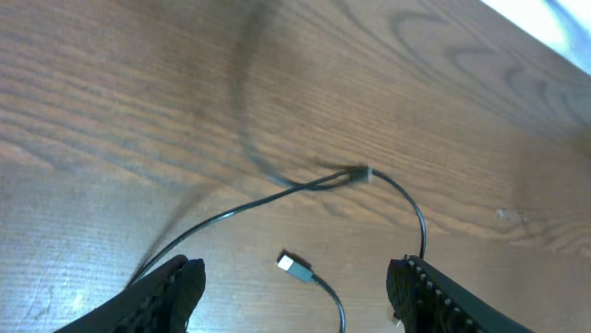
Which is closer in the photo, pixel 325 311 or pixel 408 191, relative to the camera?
pixel 325 311

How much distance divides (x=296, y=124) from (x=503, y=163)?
36.3cm

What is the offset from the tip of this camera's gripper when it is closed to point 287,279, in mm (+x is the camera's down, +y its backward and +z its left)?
(83, -215, 9)

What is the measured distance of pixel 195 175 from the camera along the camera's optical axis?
0.272 metres

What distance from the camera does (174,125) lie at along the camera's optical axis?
264mm

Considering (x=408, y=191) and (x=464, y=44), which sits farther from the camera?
(x=464, y=44)

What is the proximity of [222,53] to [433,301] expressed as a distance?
10.75 inches

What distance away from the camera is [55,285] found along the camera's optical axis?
0.746 ft

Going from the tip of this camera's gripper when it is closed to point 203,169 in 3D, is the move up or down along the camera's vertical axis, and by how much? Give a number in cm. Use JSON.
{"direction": "up", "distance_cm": 3.1}

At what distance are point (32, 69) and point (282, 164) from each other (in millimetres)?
213

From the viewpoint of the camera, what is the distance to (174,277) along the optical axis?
80mm

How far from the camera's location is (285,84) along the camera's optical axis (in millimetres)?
310

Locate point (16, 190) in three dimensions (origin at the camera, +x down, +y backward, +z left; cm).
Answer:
(1.7, -21.8, 20.7)

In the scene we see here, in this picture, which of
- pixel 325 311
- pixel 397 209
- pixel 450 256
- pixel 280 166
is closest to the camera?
pixel 280 166

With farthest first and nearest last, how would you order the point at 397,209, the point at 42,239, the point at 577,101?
the point at 577,101 > the point at 397,209 > the point at 42,239

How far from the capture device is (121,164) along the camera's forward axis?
24.7cm

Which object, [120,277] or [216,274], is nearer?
[120,277]

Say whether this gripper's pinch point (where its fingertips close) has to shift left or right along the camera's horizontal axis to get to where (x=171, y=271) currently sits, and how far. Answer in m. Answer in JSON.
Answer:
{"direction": "left", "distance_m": 0.033}

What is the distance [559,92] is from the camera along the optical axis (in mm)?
542

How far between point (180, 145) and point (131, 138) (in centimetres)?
3.9

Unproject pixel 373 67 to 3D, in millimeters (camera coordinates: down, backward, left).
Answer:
(-119, -359, -91)

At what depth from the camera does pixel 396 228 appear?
373 millimetres

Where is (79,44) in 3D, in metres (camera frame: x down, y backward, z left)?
(-0.097, -0.235, 0.172)

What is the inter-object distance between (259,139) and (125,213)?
0.441 ft

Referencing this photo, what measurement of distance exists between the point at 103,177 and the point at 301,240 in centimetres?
19.1

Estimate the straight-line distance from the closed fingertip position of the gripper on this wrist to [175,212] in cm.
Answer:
20.0

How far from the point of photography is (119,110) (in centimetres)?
24.6
